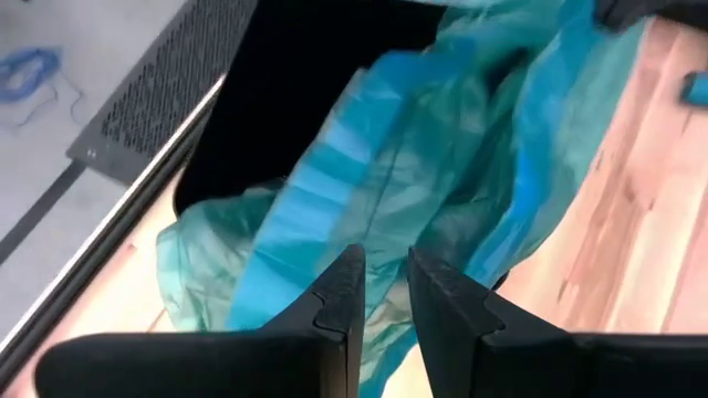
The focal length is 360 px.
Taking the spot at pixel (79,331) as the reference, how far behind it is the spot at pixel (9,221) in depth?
~92.0 cm
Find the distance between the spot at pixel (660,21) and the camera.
~51.6 cm
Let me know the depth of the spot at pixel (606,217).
~42.1 cm
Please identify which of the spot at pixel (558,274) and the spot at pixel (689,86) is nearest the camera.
the spot at pixel (558,274)
